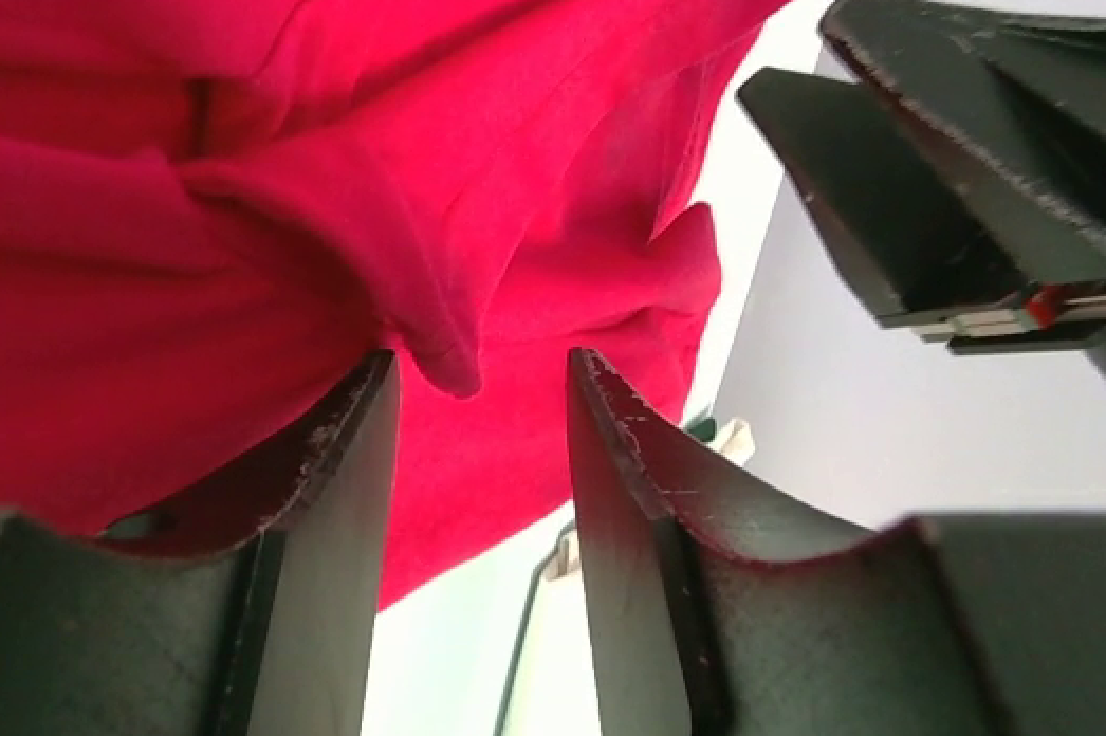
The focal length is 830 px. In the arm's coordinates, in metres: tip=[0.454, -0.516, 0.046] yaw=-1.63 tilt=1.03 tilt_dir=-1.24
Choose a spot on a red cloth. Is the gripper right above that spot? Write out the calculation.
Red cloth: pixel (229, 75)
Going straight down, the gripper lands at: (460, 351)
Gap right in the image ≈ -0.027 m
Gap up in the image ≈ 0.056 m
Image right, in the arm's axes = (cos(yaw), sin(yaw)) = (cos(-1.63), sin(-1.63)) = (-0.059, -0.998)
Image up, in the arm's axes = (-sin(yaw), cos(yaw)) = (0.998, -0.059)
Move = gap right × image right + gap up × image up = -0.027 × (-0.059, -0.998) + 0.056 × (0.998, -0.059) = (0.057, 0.024) m
New position = tip + move = (0.454, -0.516) + (0.057, 0.024) = (0.511, -0.492) m
Distance to move = √(0.057² + 0.024²) = 0.062 m
Lined up (within 0.02 m)? 0.062 ≥ 0.02, so no
